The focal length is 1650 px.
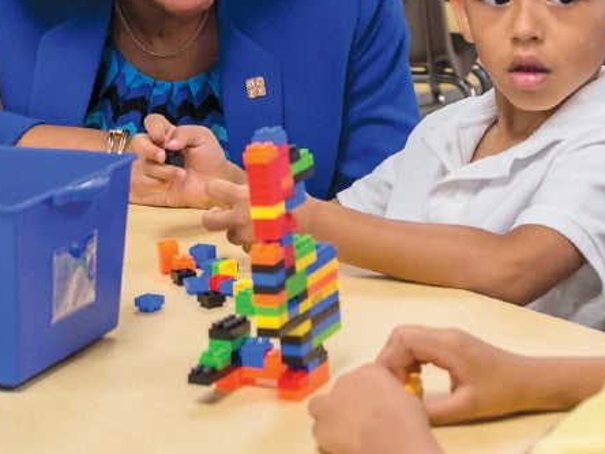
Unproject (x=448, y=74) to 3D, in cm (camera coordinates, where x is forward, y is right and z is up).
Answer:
(404, 35, 37)

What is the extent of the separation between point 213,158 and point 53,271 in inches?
18.1

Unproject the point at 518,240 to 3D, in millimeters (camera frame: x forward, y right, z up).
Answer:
(1382, 178, -11)

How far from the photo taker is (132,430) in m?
1.08

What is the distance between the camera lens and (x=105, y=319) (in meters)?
1.24

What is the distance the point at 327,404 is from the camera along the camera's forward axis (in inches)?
41.6

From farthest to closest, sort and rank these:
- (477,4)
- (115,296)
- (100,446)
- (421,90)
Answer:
(421,90), (477,4), (115,296), (100,446)

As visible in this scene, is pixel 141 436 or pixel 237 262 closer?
pixel 141 436

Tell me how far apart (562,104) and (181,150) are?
363 millimetres

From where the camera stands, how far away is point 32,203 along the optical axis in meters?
1.07

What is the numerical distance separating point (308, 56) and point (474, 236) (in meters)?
0.53

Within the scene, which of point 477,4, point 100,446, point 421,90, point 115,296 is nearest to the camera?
point 100,446

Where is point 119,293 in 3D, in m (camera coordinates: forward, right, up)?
(1.26, -0.14, -0.05)

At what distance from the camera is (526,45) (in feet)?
5.11

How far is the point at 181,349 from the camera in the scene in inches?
48.5

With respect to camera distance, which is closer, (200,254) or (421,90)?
(200,254)

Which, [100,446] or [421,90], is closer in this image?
[100,446]

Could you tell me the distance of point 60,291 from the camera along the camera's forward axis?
1.16 metres

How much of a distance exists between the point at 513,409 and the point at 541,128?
1.59 ft

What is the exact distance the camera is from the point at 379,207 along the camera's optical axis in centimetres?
169

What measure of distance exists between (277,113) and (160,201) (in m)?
0.27

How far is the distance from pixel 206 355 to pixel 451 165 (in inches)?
21.1

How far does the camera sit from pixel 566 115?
5.06 feet
